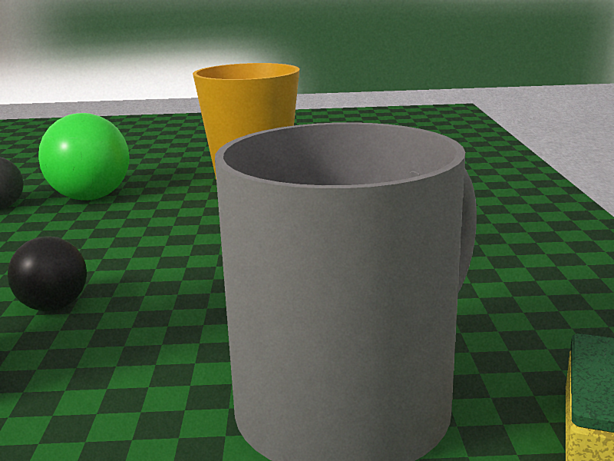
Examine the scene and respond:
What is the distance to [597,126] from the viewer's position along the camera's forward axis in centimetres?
366.5

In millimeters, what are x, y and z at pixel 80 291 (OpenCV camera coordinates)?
(-121, 33, 382)

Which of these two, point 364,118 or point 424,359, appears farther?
point 364,118

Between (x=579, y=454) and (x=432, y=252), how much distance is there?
8.9cm

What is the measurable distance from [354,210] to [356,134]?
0.09 meters

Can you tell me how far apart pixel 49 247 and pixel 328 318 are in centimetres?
19.6

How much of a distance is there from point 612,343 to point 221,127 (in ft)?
1.12

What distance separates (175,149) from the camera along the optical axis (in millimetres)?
699

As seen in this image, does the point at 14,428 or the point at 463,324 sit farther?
the point at 463,324

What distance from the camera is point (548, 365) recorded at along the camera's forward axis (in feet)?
1.06

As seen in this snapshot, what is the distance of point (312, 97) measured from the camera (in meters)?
4.59

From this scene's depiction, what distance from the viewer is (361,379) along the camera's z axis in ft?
0.80

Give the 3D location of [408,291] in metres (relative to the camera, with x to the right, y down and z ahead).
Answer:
(0.034, 0.020, 0.237)

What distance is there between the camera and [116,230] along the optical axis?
1.626ft

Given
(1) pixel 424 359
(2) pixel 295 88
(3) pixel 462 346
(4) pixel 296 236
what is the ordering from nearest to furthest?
(4) pixel 296 236 → (1) pixel 424 359 → (3) pixel 462 346 → (2) pixel 295 88

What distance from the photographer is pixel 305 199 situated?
221mm

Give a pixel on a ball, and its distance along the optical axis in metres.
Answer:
[47,273], 0.364 metres

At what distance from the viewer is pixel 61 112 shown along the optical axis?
172.66 inches
